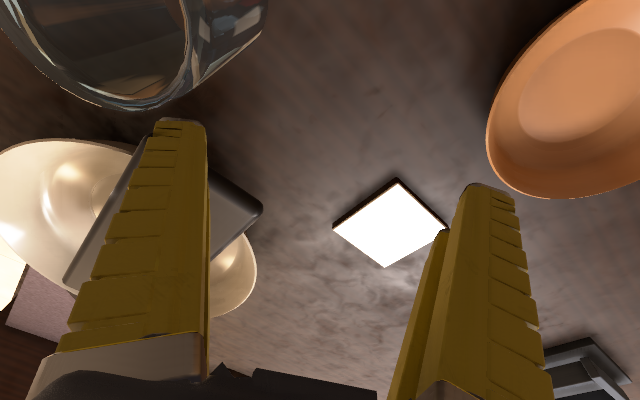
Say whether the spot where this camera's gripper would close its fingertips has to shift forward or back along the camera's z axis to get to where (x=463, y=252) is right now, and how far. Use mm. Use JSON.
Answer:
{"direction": "back", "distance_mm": 53}

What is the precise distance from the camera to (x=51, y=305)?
69.8 centimetres

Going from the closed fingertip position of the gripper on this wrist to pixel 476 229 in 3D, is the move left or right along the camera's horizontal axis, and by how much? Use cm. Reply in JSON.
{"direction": "right", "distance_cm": 5.2}

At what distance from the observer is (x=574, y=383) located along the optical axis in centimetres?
42.3

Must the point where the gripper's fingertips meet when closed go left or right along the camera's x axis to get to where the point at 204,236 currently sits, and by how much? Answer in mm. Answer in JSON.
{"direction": "left", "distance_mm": 40}

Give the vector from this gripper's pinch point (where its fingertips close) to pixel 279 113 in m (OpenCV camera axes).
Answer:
(-0.040, -0.068, 0.098)

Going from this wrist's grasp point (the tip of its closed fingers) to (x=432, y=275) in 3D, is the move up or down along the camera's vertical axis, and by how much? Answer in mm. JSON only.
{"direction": "down", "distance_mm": 39}

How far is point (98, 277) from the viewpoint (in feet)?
0.206

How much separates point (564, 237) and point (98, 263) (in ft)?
1.320

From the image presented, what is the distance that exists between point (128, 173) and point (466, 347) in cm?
23.0

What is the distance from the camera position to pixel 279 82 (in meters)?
0.229

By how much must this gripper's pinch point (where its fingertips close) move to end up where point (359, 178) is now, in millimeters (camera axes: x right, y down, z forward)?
(33, -15, 134)

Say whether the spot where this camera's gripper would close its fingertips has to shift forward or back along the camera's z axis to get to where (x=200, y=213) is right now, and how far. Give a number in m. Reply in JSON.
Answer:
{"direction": "back", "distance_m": 0.061}

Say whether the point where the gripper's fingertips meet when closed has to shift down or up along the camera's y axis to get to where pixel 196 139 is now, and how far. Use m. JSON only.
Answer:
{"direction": "up", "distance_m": 0.019}

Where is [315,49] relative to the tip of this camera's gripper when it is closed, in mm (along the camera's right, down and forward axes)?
(-9, -106, 66)

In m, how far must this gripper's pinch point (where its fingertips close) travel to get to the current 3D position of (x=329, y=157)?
0.126

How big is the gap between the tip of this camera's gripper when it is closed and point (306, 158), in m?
0.130

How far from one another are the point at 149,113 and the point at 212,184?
104 mm

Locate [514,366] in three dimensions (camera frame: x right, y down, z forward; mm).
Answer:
(44, 37, 64)

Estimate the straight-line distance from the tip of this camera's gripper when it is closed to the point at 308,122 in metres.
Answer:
0.120
